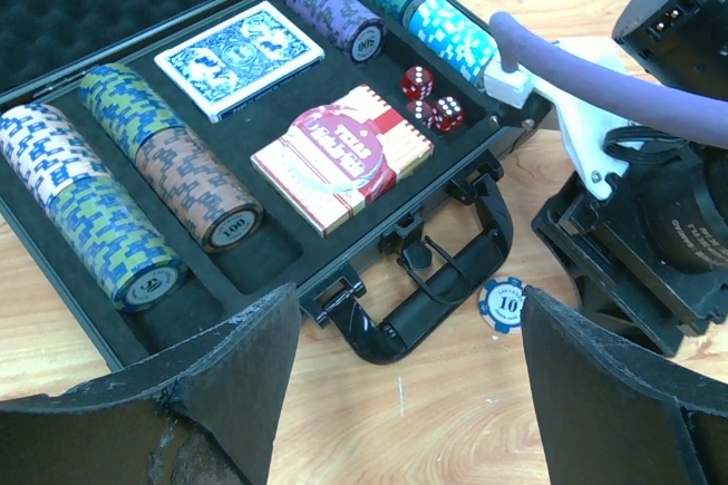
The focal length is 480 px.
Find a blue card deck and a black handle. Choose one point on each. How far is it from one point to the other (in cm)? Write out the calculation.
Blue card deck: at (233, 62), depth ≈ 31.5 cm
Black handle: at (384, 341), depth ≈ 27.7 cm
Gap across the image ≈ 20.2 cm
Depth gap = 31.5 − 27.7 = 3.8 cm
Distance = √(gap across the image² + depth gap²) = √(20.2² + 3.8²) = 20.6 cm
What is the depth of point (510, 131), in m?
0.323
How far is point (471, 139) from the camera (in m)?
0.312
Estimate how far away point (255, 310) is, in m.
0.117
